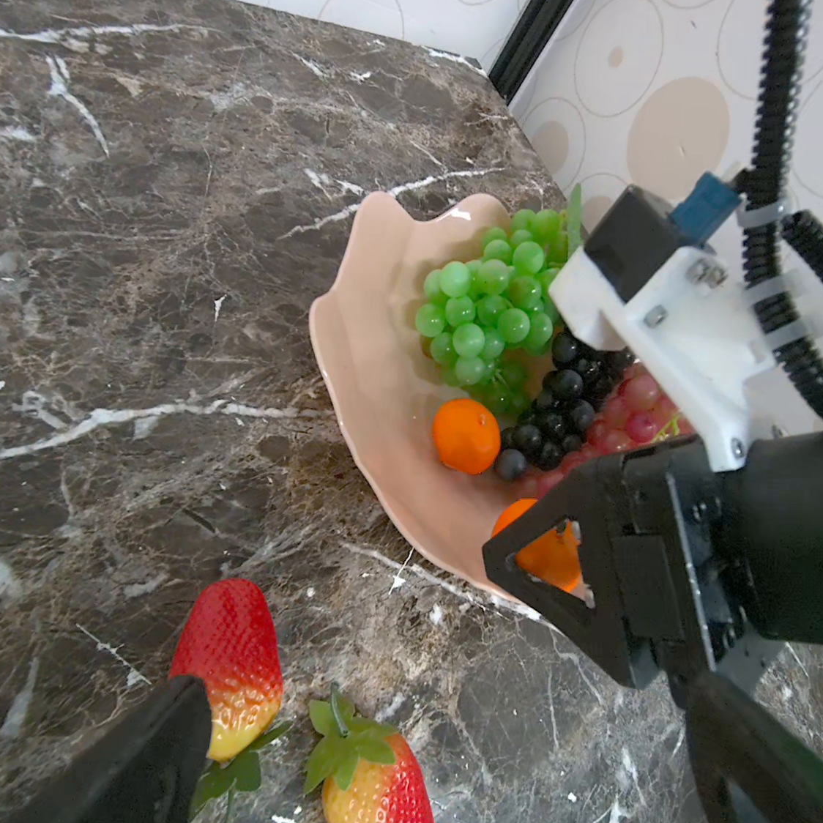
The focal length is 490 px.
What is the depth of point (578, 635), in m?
0.168
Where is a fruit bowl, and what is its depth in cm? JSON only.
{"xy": [444, 506], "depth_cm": 26.9}
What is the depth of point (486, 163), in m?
0.488
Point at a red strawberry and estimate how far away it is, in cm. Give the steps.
Position in the image: (228, 652)
Endpoints: (198, 597), (261, 730)
Span in the image = sqrt((261 - 198)^2 + (730 - 597)^2) = 147 px
Actual span ≈ 5.3 cm
Depth = focal length * actual span / span in the image = 490 * 5.3 / 147 = 17.7 cm
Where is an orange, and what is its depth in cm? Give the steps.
Position in the image: (463, 427)
Endpoints: (433, 436), (499, 436)
Span in the image = 499 - 433 = 66 px
Actual span ≈ 3.9 cm
Depth = focal length * actual span / span in the image = 490 * 3.9 / 66 = 29.0 cm
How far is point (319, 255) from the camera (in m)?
0.326
